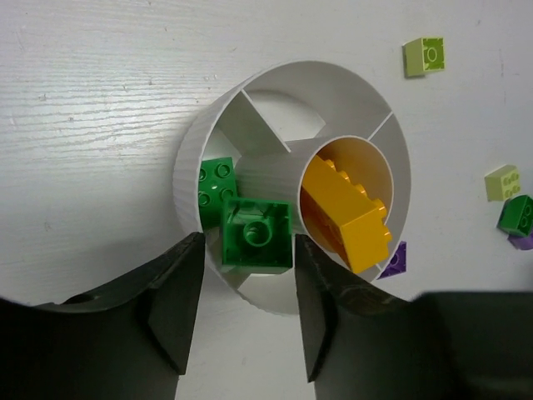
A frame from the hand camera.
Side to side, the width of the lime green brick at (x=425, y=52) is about 4 cm.
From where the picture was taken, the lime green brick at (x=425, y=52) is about 32 cm away.
